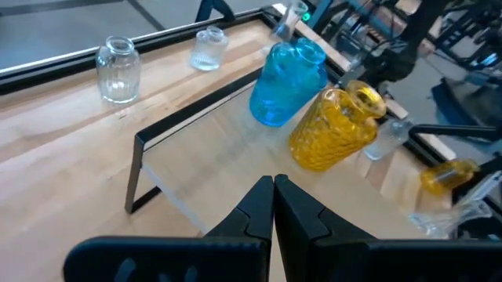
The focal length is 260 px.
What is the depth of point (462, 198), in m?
0.635
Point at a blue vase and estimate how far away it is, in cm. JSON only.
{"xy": [293, 77], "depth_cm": 25.7}
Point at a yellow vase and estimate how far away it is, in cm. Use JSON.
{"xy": [337, 128], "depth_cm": 24.7}
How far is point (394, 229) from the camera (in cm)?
30.2
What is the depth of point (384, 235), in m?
0.291
